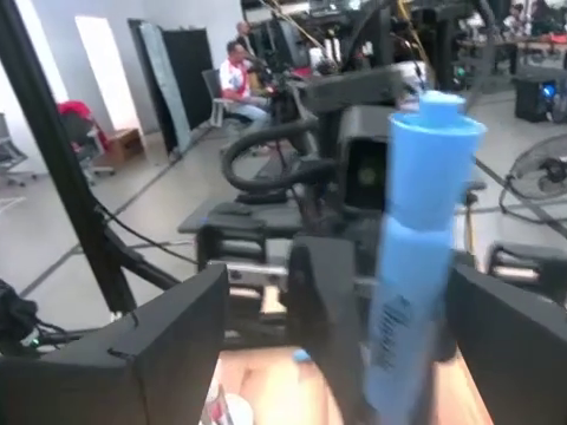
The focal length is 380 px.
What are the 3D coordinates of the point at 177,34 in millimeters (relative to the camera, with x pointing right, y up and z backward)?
(-1416, 2397, -5235)

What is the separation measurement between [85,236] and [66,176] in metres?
0.10

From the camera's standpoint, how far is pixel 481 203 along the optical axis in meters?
2.90

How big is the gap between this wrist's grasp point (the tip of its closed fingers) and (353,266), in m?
0.06

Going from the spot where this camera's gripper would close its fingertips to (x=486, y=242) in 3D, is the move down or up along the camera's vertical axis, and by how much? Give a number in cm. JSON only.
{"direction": "down", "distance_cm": 17.7}

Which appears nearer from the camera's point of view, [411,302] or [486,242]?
[411,302]

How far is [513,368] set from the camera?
7.5 centimetres

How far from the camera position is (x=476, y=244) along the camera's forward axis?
2.40 metres

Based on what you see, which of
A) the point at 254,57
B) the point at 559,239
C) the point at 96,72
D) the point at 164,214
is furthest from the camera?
the point at 96,72

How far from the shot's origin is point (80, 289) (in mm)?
2551

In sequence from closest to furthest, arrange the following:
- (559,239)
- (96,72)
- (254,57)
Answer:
(559,239)
(254,57)
(96,72)

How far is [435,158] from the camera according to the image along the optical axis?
0.260 feet

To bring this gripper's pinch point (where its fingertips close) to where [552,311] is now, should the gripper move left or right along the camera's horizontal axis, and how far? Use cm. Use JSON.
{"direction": "right", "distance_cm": 3.8}

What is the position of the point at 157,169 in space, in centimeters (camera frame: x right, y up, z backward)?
(-157.2, 54.0, -489.9)

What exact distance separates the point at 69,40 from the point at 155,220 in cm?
305.3

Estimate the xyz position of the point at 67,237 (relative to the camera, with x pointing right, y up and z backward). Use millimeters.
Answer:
(-1847, -220, -3366)

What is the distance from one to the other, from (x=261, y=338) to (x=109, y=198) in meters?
3.97

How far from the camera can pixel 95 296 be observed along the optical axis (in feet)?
7.99

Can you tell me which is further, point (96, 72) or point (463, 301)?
point (96, 72)

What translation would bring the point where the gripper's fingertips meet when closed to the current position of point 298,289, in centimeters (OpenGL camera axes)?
(-0.9, -1.6, -6.8)

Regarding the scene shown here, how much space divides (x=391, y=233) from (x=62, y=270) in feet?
10.56

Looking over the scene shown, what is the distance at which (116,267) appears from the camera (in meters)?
0.63

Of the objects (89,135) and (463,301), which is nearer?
(463,301)

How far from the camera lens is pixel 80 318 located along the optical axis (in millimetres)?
2261

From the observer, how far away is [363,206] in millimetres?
197

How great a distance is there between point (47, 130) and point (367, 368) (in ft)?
1.89

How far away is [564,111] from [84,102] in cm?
591.4
